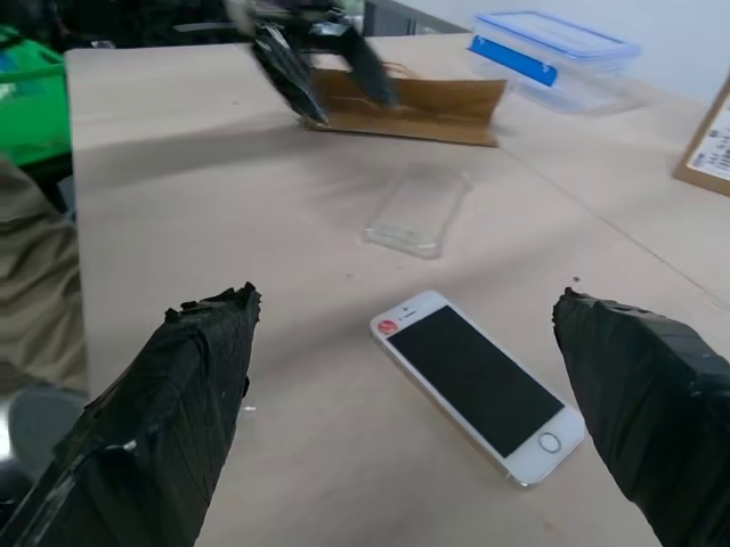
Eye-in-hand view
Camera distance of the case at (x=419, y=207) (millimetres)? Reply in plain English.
I'd estimate 348 mm.
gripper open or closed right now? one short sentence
The gripper is open.
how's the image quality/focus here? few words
Soft and a bit blurry, especially the background
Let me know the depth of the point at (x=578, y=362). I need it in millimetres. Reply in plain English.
Around 90 mm.
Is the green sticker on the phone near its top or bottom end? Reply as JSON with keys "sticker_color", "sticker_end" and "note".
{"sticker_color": "red", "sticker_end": "top", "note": "The sticker on the phone is red, not green; it's at the end opposite the home button."}
